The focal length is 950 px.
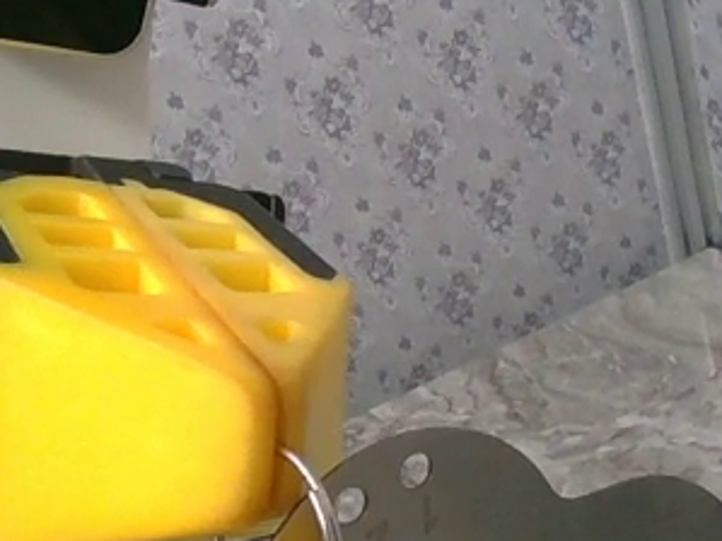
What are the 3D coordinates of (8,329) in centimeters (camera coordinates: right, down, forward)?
(-3.7, 0.6, 9.7)

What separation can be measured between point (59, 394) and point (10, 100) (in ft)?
0.262

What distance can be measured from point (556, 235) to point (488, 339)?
111mm

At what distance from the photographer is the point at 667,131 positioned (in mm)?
853

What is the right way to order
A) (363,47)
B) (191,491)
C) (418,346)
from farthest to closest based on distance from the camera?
(418,346) > (363,47) > (191,491)

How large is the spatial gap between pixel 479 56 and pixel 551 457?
1.111ft

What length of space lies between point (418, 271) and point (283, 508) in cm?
71.5

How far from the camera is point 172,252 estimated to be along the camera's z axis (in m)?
0.121

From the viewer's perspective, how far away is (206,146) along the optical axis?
0.710 metres

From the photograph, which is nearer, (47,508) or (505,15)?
(47,508)

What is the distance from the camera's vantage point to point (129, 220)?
128 mm

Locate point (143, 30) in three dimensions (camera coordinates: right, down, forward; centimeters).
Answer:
(-3.8, -4.2, 16.4)

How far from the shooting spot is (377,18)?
74.0 cm

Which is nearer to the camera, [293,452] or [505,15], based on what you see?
[293,452]

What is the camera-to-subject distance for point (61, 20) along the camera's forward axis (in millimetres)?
156

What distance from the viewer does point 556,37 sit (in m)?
0.803

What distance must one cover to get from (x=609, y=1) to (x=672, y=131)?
0.131 metres

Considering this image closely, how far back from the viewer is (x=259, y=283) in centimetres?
12.5

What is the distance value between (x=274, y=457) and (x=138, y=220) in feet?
0.163

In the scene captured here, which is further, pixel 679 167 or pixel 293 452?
pixel 679 167

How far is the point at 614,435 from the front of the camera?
0.628 meters

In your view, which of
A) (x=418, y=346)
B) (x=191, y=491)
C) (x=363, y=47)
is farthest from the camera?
(x=418, y=346)

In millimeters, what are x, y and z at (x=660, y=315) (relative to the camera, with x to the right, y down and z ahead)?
(236, 35, 756)
